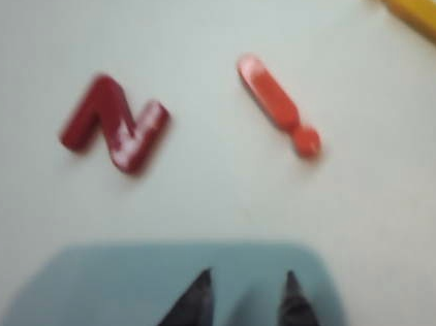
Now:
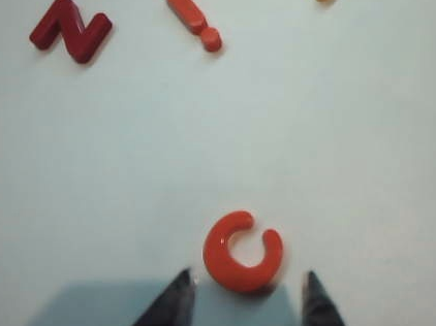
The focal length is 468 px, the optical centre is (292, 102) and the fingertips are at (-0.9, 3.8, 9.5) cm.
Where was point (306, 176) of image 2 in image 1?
out of view
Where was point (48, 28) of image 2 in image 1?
[82, 122]
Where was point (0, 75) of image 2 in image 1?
[20, 190]
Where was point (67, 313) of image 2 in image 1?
out of view
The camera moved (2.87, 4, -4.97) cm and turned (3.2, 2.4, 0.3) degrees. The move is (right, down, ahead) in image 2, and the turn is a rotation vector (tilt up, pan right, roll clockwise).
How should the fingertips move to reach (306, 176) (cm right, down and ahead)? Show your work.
In image 1: out of view, so can't triangulate
Depth ~ 15.5 cm
Right of the camera = (x - centre x) * depth / focal length = (306 - 292) * 15.5 / 468 = 0.5 cm
Down from the camera = (y - centre y) * depth / focal length = (176 - 102) * 15.5 / 468 = 2.5 cm
From the fingertips = (right, down, depth) - fingertips = (0.5, 2.5, 15.5) - (-0.9, 3.8, 9.5) = (1.4, -1.3, 6.0) cm
Is that point where the fingertips would close? no
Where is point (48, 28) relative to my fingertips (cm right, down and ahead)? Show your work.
In image 1: (82, 122)
Lens distortion: small
Corrected for the turn = (82, 122) rotated by (-3.2, -2.4, -0.3) degrees = (57, 150)
Shift in y = 150 - 28 = 122 px
Pixels from centre = 150 - 102 = 48 px
Depth = (focal length * move down - pixels from centre * move ahead) / shift = (468 * 4 - 48 * (-4.97)) / 122 = (1872 - (-238.56)) / 122 = 2110.56 / 122 = 17.3 cm
Right of the camera = (x - centre x) * depth / focal length = (48 - 292) * 17.3 / 468 = -9.0 cm
Down from the camera = (y - centre y) * depth / focal length = (28 - 102) * 17.3 / 468 = -2.7 cm
From the fingertips = (right, down, depth) - fingertips = (-9.0, -2.7, 17.3) - (-0.9, 3.8, 9.5) = (-8.1, -6.5, 7.8) cm
Is that point where the fingertips would close? no
